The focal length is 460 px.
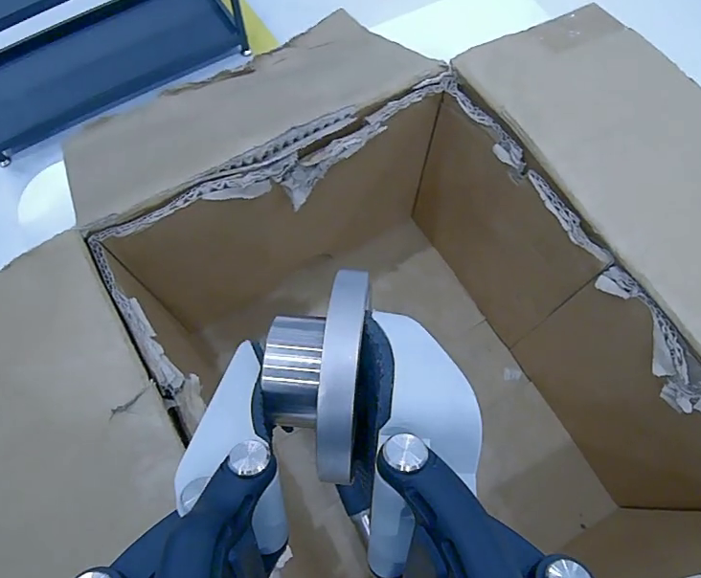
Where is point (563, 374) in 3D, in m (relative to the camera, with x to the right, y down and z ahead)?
(0.147, 0.061, 0.315)

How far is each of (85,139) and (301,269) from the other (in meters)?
0.167

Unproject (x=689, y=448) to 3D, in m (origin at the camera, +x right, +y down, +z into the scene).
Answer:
(0.186, 0.088, 0.235)

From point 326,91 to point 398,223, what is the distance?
143mm

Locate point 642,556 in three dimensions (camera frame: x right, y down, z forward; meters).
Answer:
(0.165, 0.153, 0.238)

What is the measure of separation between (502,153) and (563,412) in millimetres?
200

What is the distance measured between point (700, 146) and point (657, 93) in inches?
1.65

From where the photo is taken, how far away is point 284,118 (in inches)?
10.93

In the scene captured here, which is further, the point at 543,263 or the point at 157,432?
the point at 543,263

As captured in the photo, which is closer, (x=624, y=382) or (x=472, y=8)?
(x=624, y=382)

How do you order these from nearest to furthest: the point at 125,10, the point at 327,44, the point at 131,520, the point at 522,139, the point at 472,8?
1. the point at 131,520
2. the point at 522,139
3. the point at 327,44
4. the point at 472,8
5. the point at 125,10

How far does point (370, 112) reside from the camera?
281mm

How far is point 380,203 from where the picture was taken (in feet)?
1.189

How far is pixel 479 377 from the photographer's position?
364 millimetres

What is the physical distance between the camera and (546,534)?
0.315 meters

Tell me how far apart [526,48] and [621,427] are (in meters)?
0.245

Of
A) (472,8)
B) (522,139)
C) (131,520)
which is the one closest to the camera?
(131,520)

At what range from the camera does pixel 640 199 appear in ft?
0.782

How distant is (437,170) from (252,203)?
0.447ft

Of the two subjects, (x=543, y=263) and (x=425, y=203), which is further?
(x=425, y=203)

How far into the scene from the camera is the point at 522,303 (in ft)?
1.058

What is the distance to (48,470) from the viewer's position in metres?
0.194

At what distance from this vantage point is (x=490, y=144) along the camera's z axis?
275 mm
